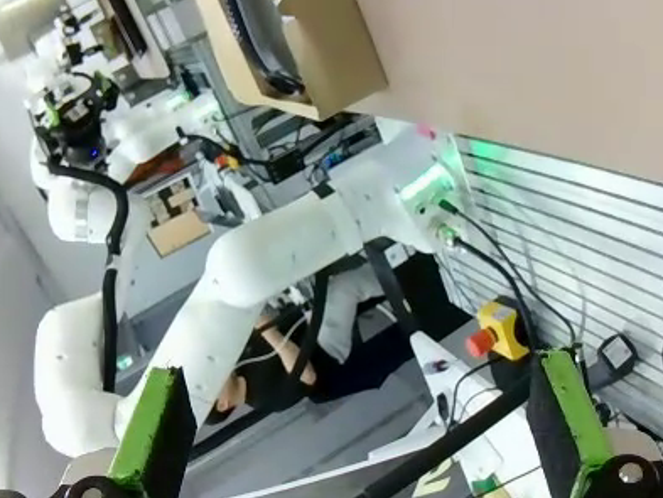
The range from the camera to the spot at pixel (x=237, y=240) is 0.834 meters.
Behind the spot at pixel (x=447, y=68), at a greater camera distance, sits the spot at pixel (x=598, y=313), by 0.243 meters.
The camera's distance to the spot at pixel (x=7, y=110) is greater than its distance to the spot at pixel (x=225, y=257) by 4.297 meters.
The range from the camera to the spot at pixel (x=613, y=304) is 0.711 meters.
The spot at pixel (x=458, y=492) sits 3.344 meters from the camera.
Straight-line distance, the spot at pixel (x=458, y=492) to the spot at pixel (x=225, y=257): 3.016 meters.
